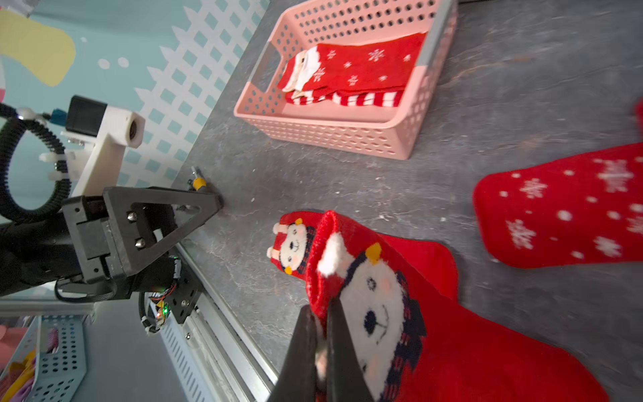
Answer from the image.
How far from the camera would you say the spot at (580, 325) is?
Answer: Estimated at 16.6 centimeters.
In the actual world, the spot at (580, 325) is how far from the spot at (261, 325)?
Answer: It's about 31.7 centimeters.
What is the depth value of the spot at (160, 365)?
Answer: The depth is 38.8 centimeters.
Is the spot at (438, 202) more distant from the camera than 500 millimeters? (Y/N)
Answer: N.
